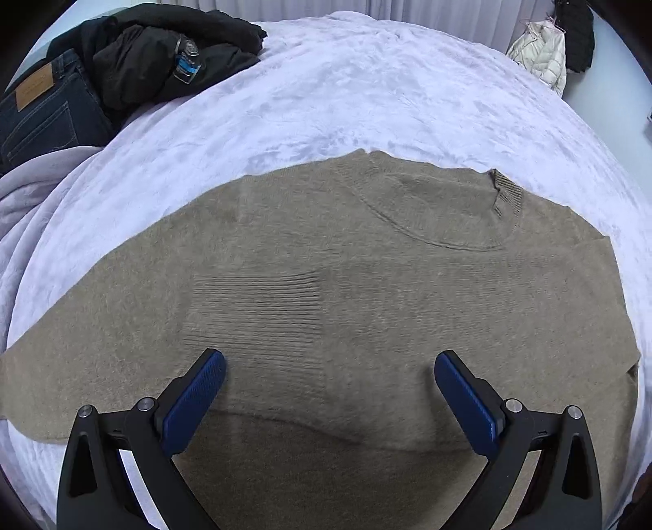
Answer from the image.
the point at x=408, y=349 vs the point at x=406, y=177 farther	the point at x=406, y=177
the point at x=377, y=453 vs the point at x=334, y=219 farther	the point at x=334, y=219
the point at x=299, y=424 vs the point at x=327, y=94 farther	the point at x=327, y=94
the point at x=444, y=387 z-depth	0.096 m
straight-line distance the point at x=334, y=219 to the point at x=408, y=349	0.094 m
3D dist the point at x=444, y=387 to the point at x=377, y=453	0.051 m
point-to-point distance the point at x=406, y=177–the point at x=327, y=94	0.172 m
